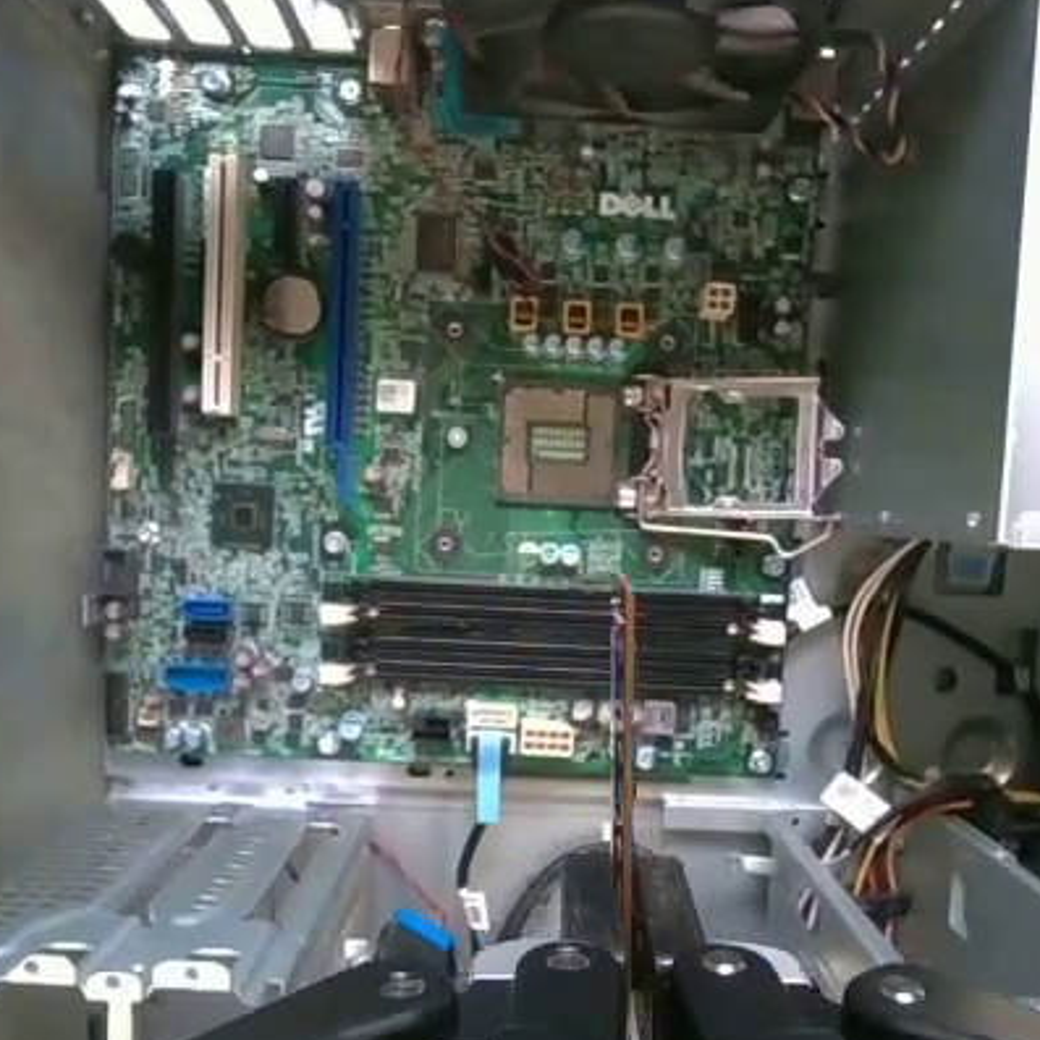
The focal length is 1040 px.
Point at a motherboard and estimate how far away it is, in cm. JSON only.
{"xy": [433, 344], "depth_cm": 36.5}
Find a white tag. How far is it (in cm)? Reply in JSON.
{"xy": [852, 802], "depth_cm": 35.9}
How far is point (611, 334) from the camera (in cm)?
36.5
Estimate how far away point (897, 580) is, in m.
0.369
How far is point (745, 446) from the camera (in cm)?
37.1
